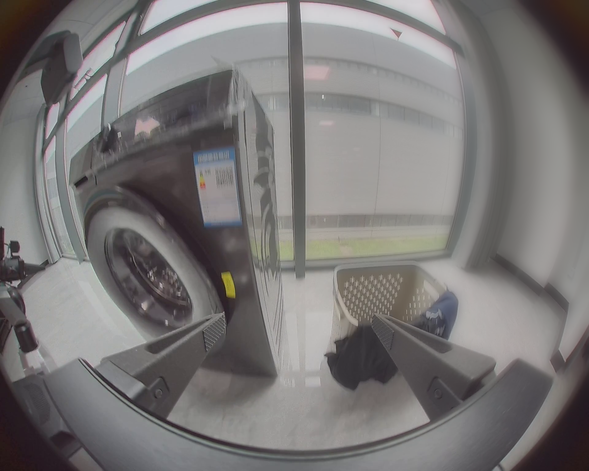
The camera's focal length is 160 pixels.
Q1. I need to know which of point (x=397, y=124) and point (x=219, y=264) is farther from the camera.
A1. point (x=397, y=124)

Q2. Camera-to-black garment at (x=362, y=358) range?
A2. approx. 325 millimetres

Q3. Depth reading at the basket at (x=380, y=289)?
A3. approx. 584 millimetres

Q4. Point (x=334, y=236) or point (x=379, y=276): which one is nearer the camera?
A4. point (x=379, y=276)

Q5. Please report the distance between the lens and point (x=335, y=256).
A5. approx. 1183 millimetres

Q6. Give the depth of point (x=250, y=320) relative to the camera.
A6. approx. 324 millimetres

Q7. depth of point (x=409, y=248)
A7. approx. 1191 millimetres

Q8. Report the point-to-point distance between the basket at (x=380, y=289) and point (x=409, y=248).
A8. approx. 884 millimetres

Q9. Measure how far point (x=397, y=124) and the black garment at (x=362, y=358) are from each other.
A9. approx. 1267 millimetres

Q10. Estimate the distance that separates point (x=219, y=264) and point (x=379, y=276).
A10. approx. 562 millimetres

